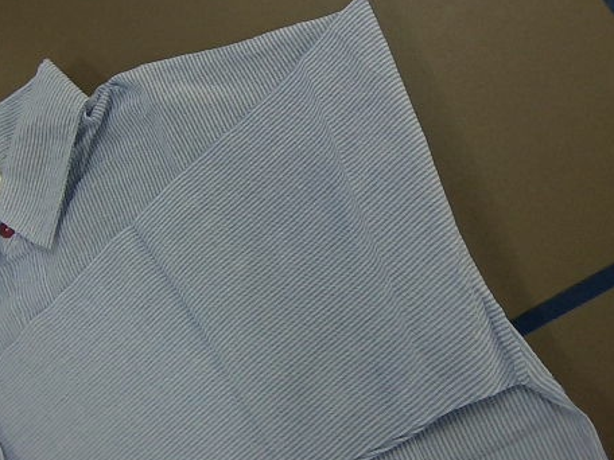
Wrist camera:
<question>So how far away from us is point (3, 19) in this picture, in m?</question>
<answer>0.423 metres</answer>
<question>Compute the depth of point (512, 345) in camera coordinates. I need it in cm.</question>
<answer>31.4 centimetres</answer>
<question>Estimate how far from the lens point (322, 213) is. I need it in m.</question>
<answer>0.351 metres</answer>
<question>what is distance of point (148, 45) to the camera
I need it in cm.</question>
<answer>39.2 centimetres</answer>
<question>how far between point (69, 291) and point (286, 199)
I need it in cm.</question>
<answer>15.2 centimetres</answer>
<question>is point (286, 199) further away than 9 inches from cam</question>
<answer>yes</answer>
